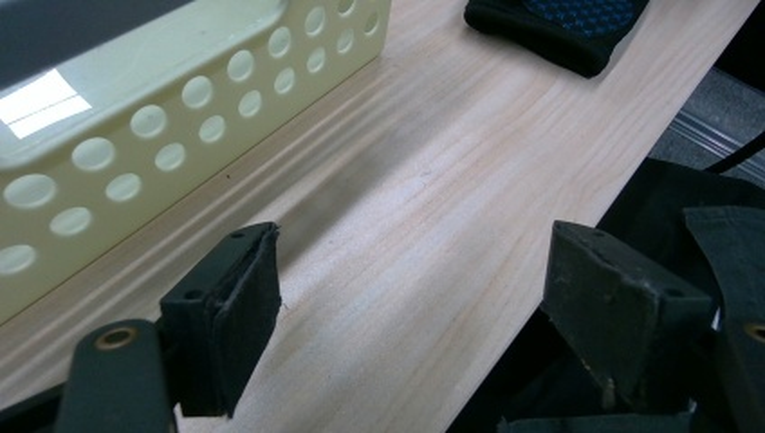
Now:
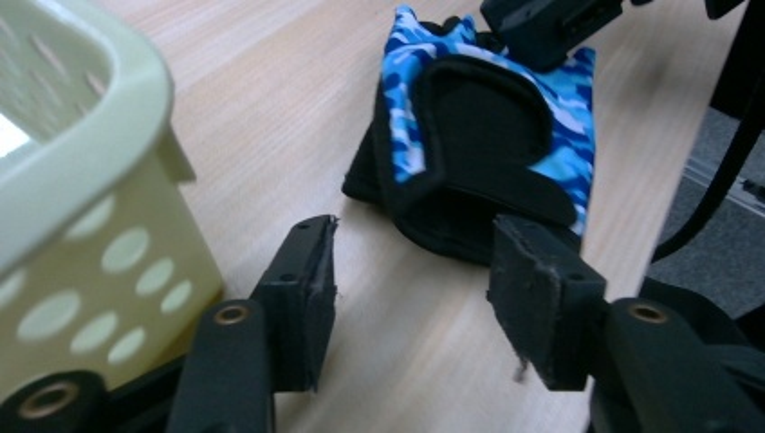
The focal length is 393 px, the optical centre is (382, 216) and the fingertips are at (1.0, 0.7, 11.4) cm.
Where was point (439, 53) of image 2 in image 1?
out of view
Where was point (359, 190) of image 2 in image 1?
[481, 5]
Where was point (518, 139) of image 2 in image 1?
out of view
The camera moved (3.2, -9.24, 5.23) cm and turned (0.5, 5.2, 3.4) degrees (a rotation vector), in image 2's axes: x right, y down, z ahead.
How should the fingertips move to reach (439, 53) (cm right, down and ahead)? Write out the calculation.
In image 1: out of view, so can't triangulate
Estimated depth: about 14.1 cm
Right of the camera = (x - centre x) * depth / focal length = (439 - 382) * 14.1 / 393 = 2.0 cm
Down from the camera = (y - centre y) * depth / focal length = (53 - 216) * 14.1 / 393 = -5.8 cm
From the fingertips = (right, down, depth) - fingertips = (2.0, -5.8, 14.1) - (1.0, 0.7, 11.4) = (1.0, -6.5, 2.7) cm
If I closed now, would that point be between the fingertips? no
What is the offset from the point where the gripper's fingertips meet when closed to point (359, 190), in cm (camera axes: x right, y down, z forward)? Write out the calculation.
In image 1: (481, 5)
Lens distortion: small
Without the rotation = (481, 5) rotated by (-0.5, -5.2, -3.4) degrees = (431, 9)
Parallax in y = 9 - 190 = -181 px
Pixels from centre = 9 - 216 = -207 px
Depth = (focal length * move down - pixels from centre * move ahead) / parallax = (393 * (-9.24) - (-207) * 5.23) / (-181) = (-3631.32 - (-1082.61)) / (-181) = -2548.71 / (-181) = 14.1 cm
Right of the camera = (x - centre x) * depth / focal length = (359 - 382) * 14.1 / 393 = -0.8 cm
Down from the camera = (y - centre y) * depth / focal length = (190 - 216) * 14.1 / 393 = -0.9 cm
From the fingertips = (right, down, depth) - fingertips = (-0.8, -0.9, 14.1) - (1.0, 0.7, 11.4) = (-1.8, -1.6, 2.7) cm
If I closed now, would that point be between the fingertips? no
